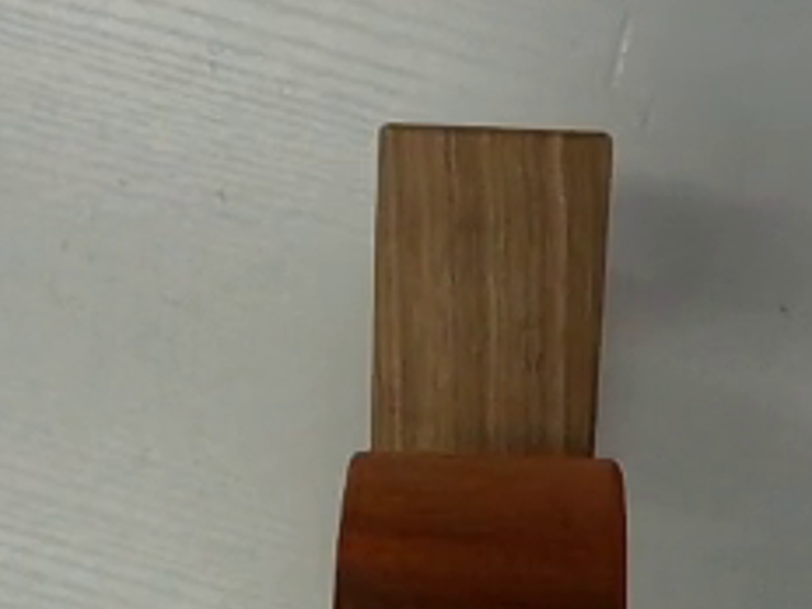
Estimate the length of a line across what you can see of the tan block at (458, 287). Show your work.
True span ≈ 3.0 cm
Edge pixels: (377, 286), (605, 291)
Span in the image = √((605 - 377)² + (291 - 286)²) = 228 px
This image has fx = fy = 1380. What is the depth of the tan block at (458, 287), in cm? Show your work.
Depth = focal length · true span / span in the image = 1380 · 3.0 / 228 = 18.2 cm
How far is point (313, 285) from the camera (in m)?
0.281
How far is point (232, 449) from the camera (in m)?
0.289
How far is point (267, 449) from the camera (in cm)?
28.9
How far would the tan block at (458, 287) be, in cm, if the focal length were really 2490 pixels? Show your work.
Depth = focal length · true span / span in the image = 2490 · 3.0 / 228 = 32.8 cm
